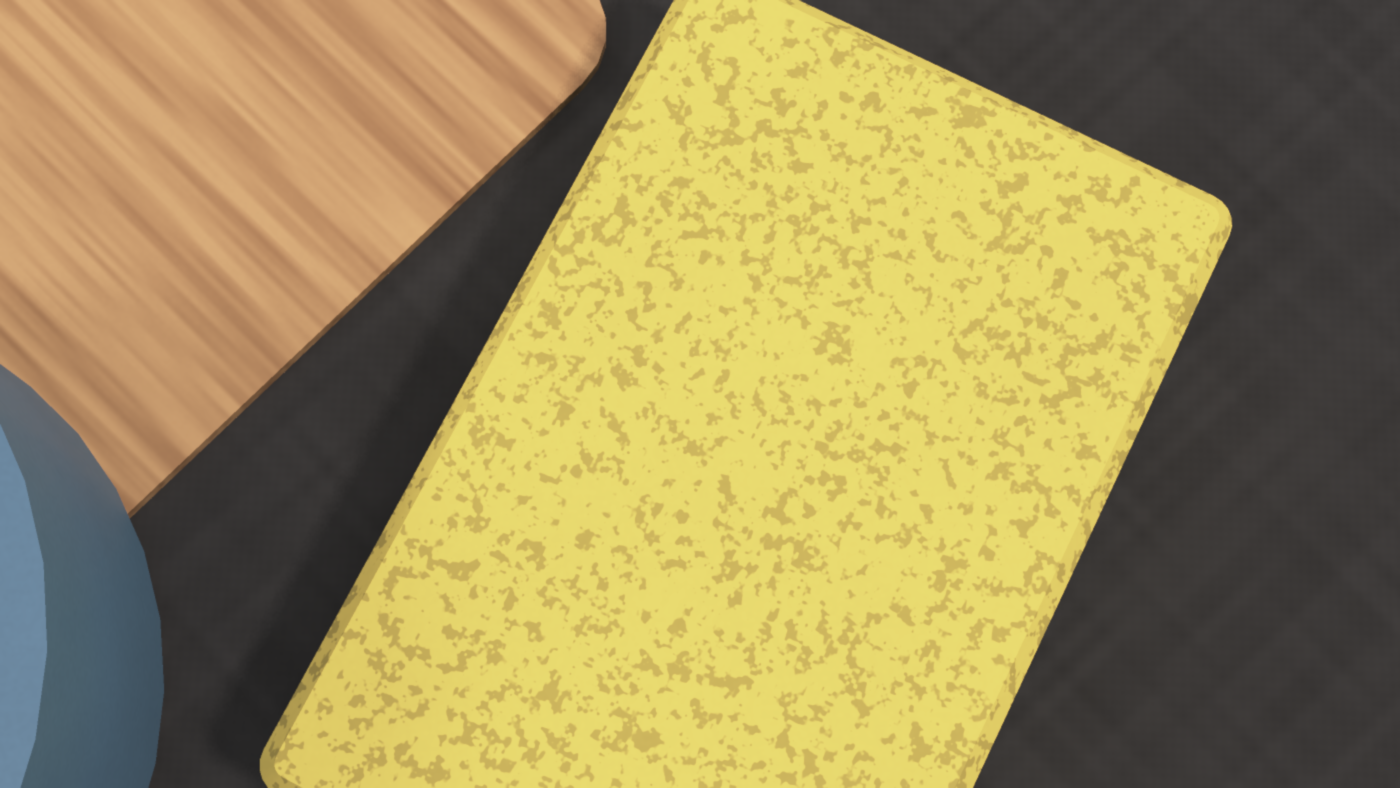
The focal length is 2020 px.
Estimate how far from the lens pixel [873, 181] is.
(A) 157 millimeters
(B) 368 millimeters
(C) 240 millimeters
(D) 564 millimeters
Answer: C
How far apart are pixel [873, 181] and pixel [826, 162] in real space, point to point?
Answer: 6 millimeters.
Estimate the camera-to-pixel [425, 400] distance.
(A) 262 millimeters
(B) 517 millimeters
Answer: A
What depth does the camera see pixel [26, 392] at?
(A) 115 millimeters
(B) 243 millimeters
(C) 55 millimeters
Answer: B
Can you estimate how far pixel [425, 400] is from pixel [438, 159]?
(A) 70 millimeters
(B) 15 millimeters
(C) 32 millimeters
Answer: C
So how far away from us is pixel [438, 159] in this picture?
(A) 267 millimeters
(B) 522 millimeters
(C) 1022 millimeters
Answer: A
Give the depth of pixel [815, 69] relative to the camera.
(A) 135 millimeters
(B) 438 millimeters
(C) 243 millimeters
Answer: C
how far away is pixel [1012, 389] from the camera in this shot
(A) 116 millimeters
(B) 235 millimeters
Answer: B
